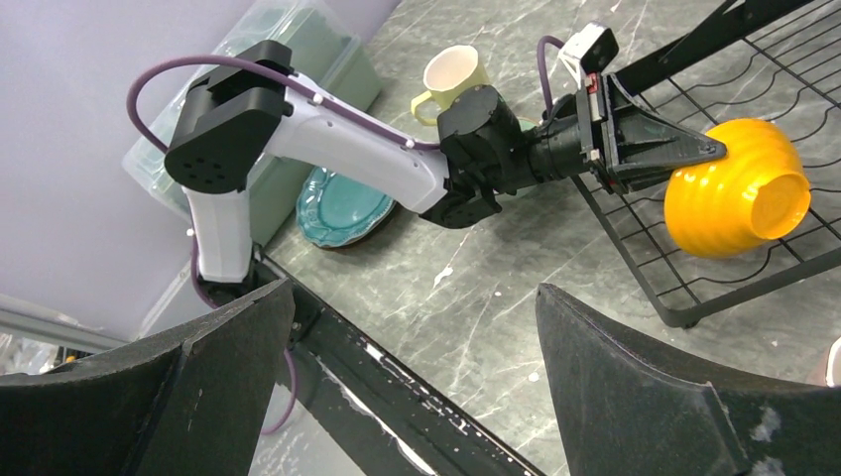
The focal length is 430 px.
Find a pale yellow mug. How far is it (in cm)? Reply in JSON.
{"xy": [453, 73], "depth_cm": 60.4}
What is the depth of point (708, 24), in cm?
47.5
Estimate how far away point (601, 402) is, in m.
0.09
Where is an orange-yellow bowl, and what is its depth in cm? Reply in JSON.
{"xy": [737, 197], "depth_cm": 33.1}
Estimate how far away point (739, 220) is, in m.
0.33
